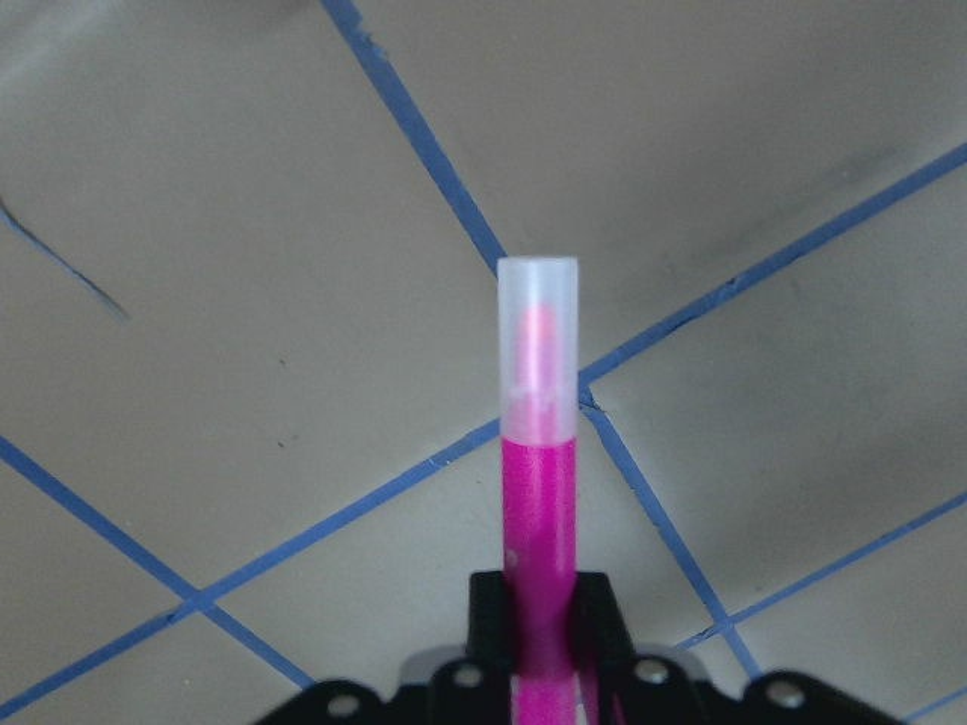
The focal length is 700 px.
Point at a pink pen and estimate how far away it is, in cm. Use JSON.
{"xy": [535, 286], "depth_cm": 14.1}
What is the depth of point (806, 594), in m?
0.48
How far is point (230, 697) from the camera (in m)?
0.43
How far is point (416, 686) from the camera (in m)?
0.12
